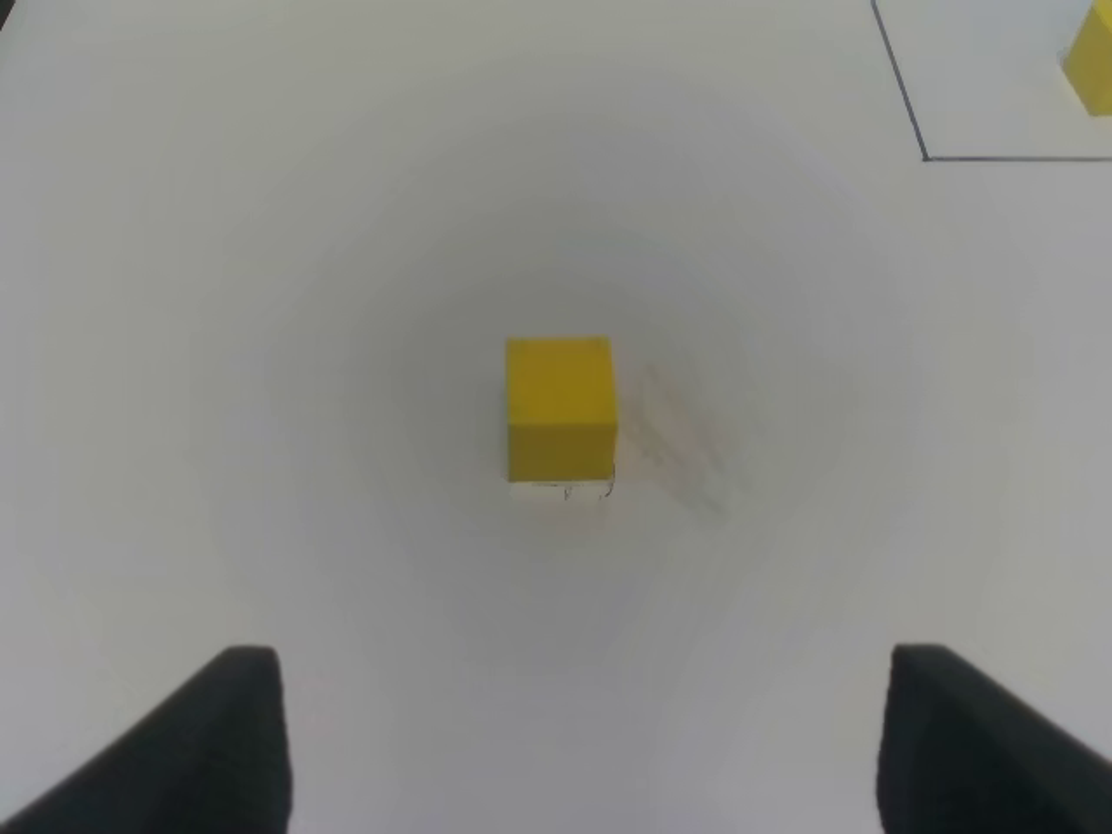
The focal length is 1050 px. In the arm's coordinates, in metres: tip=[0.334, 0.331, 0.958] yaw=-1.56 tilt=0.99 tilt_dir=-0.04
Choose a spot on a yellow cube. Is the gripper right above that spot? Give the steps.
Yellow cube: pixel (560, 405)
Spot straight below the gripper: below the image
Gap right in the image ≈ 0.010 m
Gap up in the image ≈ 0.164 m
Image right, in the arm's axes = (cos(yaw), sin(yaw)) = (cos(-1.56), sin(-1.56)) = (0.011, -1.000)
Image up, in the arm's axes = (-sin(yaw), cos(yaw)) = (1.000, 0.011)
Move = gap right * image right + gap up * image up = 0.010 * (0.011, -1.000) + 0.164 * (1.000, 0.011) = (0.164, -0.008) m
New position = tip + move = (0.334, 0.331) + (0.164, -0.008) = (0.498, 0.323) m
Length of the move = sqrt(0.164^2 + (-0.008)^2) = 0.164 m
Lined up (within 0.02 m)? 0.164 >= 0.02, so no
